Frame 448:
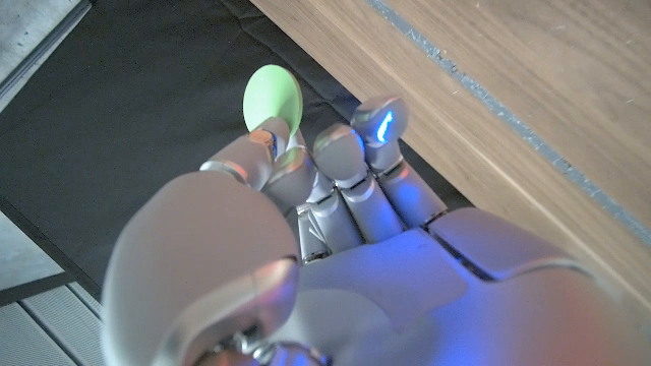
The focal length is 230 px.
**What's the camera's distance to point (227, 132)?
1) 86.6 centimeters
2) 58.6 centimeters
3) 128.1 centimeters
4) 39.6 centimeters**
2)

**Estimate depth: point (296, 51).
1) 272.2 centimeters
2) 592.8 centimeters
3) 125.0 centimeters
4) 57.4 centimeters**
4)

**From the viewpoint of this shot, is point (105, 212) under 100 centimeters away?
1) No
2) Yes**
2)

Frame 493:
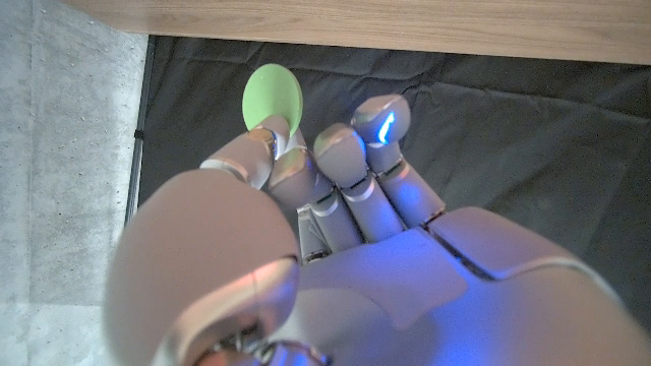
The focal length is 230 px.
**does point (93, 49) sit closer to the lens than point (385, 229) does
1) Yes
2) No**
2)

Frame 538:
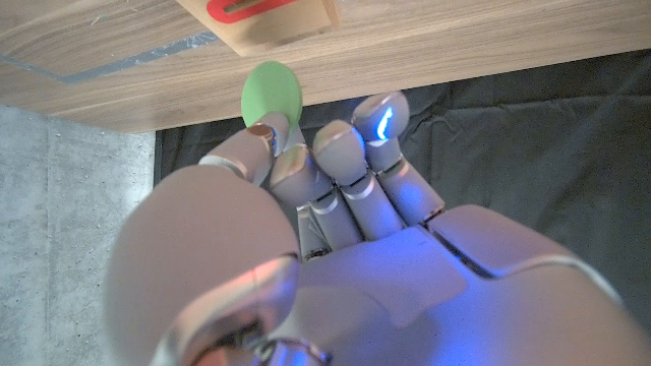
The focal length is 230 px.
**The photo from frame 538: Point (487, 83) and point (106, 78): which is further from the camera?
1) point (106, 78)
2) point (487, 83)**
2)

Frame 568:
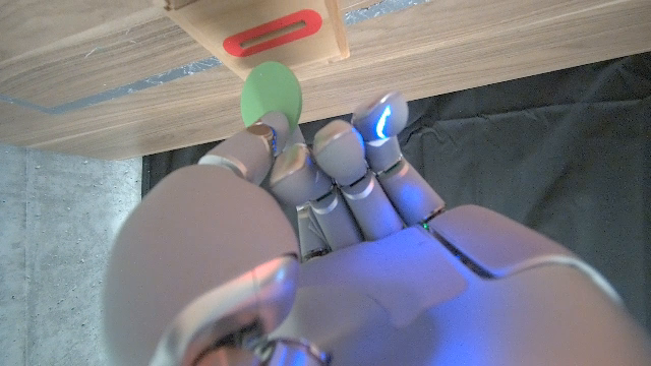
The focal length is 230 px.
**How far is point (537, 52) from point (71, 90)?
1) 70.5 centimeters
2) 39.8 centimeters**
1)

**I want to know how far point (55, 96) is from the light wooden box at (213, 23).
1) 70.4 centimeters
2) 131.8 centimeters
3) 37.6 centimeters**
3)

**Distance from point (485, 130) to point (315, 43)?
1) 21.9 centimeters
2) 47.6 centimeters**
2)

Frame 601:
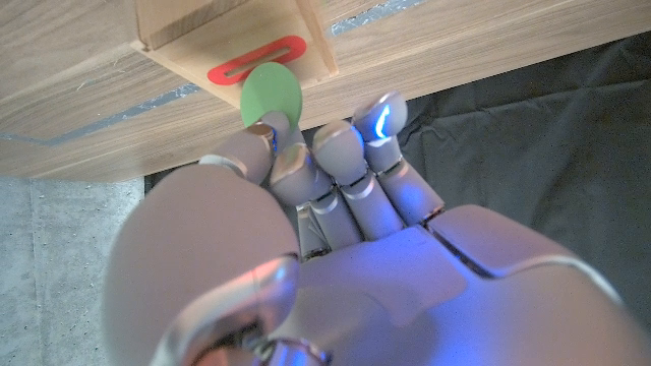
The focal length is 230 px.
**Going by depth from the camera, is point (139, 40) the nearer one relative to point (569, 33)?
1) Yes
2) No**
1)

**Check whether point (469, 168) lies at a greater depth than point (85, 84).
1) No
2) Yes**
2)

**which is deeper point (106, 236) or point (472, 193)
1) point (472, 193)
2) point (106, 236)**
2)

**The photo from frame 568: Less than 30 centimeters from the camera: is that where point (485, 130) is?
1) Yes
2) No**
2)

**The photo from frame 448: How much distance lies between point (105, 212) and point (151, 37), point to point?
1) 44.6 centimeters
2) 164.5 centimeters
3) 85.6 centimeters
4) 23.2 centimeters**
1)

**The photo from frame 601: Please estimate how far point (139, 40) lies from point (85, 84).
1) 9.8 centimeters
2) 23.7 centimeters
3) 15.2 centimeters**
2)

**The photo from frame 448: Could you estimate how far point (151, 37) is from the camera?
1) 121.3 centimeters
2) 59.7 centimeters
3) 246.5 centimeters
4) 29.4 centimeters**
2)

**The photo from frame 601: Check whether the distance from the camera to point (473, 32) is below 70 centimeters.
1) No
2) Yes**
2)

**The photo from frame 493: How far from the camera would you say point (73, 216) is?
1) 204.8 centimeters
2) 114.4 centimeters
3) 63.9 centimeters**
3)

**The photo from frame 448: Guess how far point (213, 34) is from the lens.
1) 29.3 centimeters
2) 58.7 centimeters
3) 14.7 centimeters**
2)

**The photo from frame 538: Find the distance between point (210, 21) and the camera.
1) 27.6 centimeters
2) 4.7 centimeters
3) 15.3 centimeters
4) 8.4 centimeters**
3)

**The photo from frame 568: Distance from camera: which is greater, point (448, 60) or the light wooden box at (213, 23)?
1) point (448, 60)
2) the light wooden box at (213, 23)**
1)

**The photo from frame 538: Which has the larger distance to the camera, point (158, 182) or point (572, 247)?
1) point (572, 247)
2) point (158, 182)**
2)

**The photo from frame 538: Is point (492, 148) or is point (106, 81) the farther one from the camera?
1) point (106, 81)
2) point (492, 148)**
2)

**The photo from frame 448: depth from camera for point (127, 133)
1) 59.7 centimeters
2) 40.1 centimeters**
1)

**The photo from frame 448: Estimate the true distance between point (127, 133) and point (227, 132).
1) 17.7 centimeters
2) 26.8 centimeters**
2)

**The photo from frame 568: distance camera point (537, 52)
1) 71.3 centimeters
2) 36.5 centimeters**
2)

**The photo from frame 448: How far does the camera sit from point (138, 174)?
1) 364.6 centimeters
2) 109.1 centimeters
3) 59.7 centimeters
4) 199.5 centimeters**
3)

